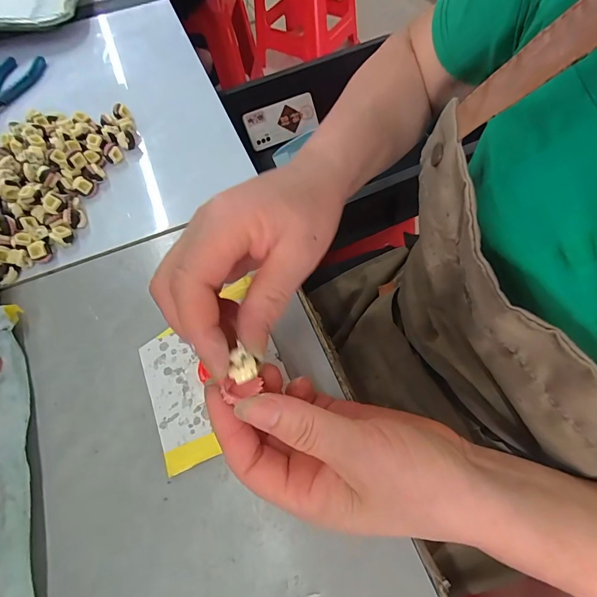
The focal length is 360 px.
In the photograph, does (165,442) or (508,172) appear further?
(165,442)

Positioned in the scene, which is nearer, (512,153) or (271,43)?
(512,153)

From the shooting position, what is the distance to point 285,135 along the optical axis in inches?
32.66

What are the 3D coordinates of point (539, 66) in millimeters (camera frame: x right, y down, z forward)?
(107, -102, 158)

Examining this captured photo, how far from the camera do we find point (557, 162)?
0.180 meters

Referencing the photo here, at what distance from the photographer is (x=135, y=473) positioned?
0.725 feet

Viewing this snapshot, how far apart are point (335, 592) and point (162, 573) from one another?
0.095 m

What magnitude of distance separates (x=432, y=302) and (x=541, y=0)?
0.195 meters

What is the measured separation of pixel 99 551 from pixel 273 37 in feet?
6.554

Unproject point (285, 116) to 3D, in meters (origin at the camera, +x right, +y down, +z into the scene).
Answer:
(-0.027, -0.402, 0.815)

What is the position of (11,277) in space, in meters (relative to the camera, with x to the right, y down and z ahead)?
(-0.226, -0.015, 0.294)

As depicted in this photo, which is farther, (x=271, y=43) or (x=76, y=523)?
(x=271, y=43)

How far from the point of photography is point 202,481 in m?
0.216

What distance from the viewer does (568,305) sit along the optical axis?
186 mm

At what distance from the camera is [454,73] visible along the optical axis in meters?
0.271

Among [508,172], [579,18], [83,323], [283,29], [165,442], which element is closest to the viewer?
[579,18]

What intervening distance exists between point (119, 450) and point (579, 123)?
12.28 inches

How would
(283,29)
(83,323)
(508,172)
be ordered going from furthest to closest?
(283,29) > (83,323) > (508,172)

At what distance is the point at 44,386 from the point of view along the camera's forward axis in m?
0.253

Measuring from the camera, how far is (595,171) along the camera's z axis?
16.8 centimetres

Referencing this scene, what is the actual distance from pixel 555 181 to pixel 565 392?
4.28 inches

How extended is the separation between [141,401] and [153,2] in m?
0.537

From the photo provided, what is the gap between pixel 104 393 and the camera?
24.7cm
